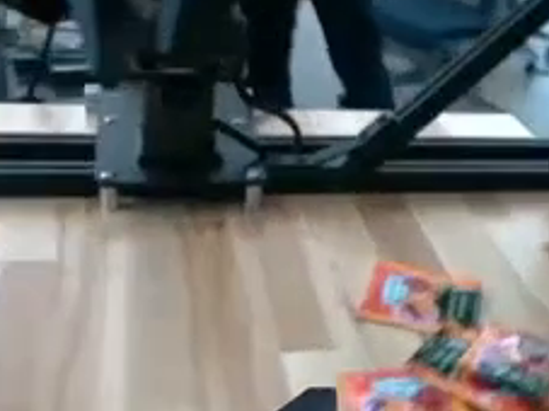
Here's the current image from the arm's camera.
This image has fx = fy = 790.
### Q: distance between the point at (x=180, y=354) and the point at (x=81, y=334)?
[A] 0.060 m
[B] 0.016 m
[C] 0.031 m
[D] 0.008 m
[A]

### Q: distance between the point at (x=139, y=197) and the point at (x=187, y=102)?
[A] 0.056 m
[B] 0.080 m
[B]

### Q: distance between the point at (x=141, y=6) and the point at (x=291, y=148)?
[A] 0.581 m
[B] 0.309 m
[B]

### Which would the camera see as farther away: the point at (x=81, y=334) or the point at (x=291, y=148)?
[A] the point at (x=291, y=148)
[B] the point at (x=81, y=334)
[A]

### As seen in the photo, which lies farther from the camera: the point at (x=187, y=102) or the point at (x=39, y=317)?
[A] the point at (x=39, y=317)
[B] the point at (x=187, y=102)
[B]

### In this picture, how far from the camera is the point at (x=180, y=354)?
[A] 0.219 m
[B] 0.459 m
[B]

